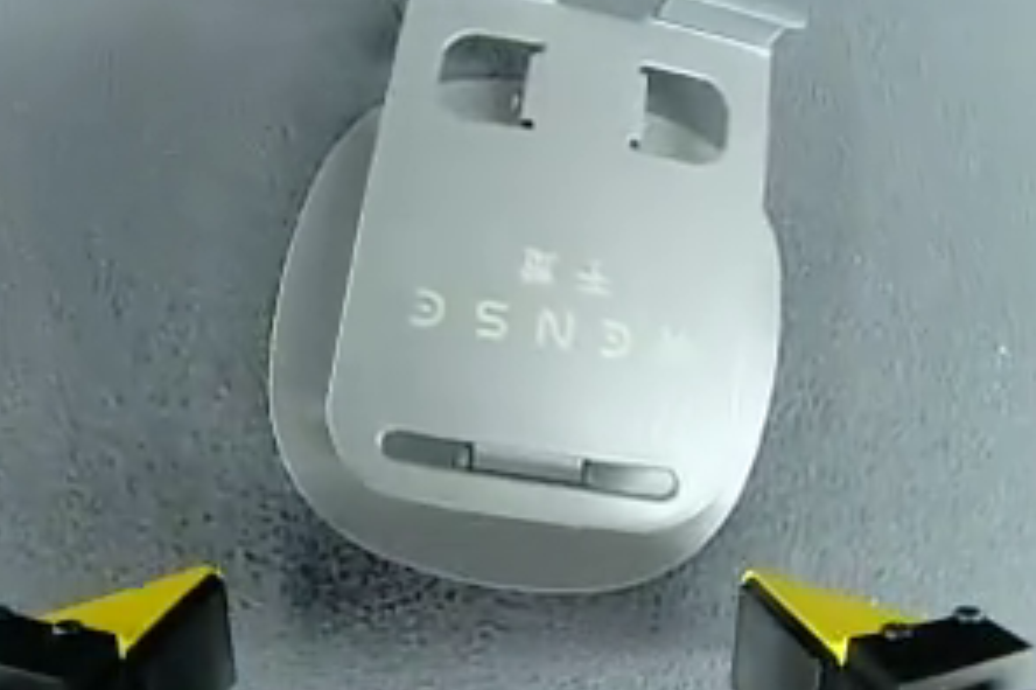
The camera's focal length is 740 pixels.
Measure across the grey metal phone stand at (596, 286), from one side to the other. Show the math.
True size: about 8.3 cm
Edges: (298, 227), (778, 323)
Apparent size = sqrt((778 - 298)^2 + (323 - 227)^2) = 490 px
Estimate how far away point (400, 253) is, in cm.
10.2
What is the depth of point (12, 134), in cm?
11.9
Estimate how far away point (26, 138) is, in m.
0.119
